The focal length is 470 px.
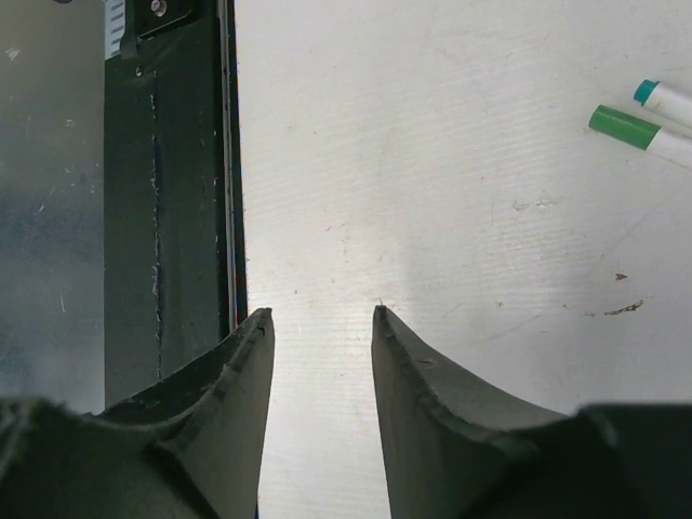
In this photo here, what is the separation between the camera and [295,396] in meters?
0.317

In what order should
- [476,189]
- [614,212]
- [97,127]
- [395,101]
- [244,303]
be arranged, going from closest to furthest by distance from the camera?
1. [614,212]
2. [476,189]
3. [395,101]
4. [244,303]
5. [97,127]

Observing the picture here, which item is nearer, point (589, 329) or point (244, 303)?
point (589, 329)

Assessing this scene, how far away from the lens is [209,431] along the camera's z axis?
0.065 meters

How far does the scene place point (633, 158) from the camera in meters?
0.243

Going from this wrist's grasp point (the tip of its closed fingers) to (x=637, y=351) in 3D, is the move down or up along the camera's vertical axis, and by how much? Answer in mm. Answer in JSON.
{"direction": "down", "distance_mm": 27}

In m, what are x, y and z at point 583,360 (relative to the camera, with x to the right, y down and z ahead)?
(0.123, 0.053, 0.246)

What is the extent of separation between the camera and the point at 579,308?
249 millimetres

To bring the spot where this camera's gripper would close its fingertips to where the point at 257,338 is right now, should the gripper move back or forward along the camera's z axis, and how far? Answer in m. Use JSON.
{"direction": "back", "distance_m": 0.033}

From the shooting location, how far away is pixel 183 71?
1.255 feet

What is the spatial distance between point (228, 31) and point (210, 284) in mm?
200

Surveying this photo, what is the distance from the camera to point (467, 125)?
0.280 m

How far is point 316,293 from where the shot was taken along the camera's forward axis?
1.036ft

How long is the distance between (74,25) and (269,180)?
0.991ft

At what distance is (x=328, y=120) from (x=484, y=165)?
11.1cm

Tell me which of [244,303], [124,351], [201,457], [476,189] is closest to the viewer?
[201,457]

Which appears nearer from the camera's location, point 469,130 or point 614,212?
point 614,212

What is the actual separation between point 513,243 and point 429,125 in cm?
8.8

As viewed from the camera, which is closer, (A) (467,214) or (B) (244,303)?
(A) (467,214)

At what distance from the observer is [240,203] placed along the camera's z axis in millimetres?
348

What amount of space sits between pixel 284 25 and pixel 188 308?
8.92 inches

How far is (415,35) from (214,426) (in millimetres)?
291

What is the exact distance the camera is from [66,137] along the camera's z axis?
1.461 feet

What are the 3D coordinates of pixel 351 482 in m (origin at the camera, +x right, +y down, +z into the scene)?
(0.004, 0.142, 0.295)

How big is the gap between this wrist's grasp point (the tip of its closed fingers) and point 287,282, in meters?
0.180

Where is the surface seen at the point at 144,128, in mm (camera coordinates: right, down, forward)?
(-175, -114, 397)

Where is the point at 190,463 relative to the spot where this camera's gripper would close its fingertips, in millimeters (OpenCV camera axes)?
(-11, 6, -93)
